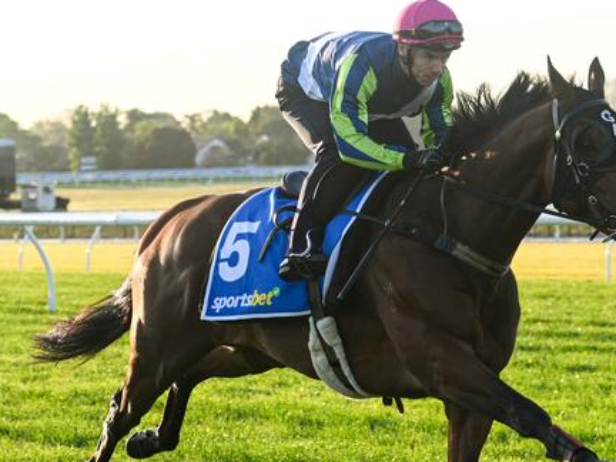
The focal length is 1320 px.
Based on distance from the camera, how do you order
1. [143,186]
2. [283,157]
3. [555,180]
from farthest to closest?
[283,157] > [143,186] > [555,180]

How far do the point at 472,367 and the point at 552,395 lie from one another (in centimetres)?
323

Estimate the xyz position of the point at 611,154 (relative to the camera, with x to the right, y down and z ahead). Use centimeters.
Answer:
(87, -22, 378)

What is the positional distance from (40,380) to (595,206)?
4875mm

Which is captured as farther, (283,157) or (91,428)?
(283,157)

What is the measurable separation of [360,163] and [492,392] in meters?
0.93

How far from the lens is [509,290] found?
419 cm

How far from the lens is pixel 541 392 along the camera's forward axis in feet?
23.3

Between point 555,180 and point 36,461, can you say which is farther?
point 36,461

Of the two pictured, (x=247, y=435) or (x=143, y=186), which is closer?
(x=247, y=435)

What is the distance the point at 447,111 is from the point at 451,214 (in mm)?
471

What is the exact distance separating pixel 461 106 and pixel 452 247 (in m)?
0.59

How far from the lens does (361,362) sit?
4.36 meters

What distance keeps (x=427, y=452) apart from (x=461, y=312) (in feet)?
5.44

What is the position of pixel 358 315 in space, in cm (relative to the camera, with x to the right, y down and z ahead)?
(17, 28, 435)

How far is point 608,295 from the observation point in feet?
40.8

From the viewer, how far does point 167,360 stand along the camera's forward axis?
498 cm

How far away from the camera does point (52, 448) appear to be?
19.0 feet

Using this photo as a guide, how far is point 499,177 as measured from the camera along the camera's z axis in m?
4.15

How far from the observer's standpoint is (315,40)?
15.8ft

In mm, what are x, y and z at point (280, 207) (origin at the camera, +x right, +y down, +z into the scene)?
(-99, -84, 4698)

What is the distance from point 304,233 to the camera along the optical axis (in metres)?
4.46

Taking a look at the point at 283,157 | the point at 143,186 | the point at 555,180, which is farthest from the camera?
the point at 283,157
